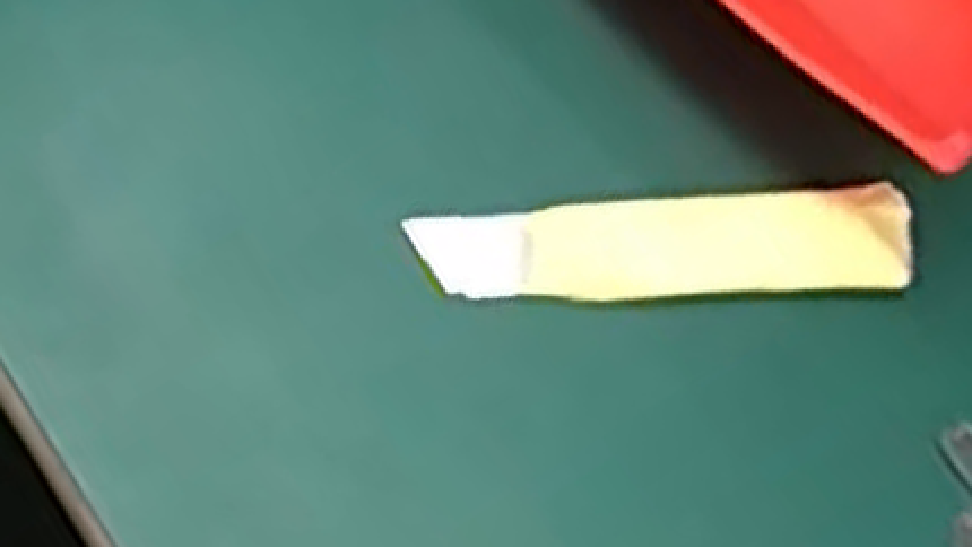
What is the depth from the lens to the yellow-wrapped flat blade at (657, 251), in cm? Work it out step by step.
Edge pixels: (420, 260), (913, 235)
Actual span across the view ~ 10.6 cm
Apparent span = sqrt((913 - 420)**2 + (260 - 235)**2) = 494 px
Focal length ~ 1810 px
Depth = focal length * actual span / apparent span = 1810 * 10.6 / 494 = 38.8 cm
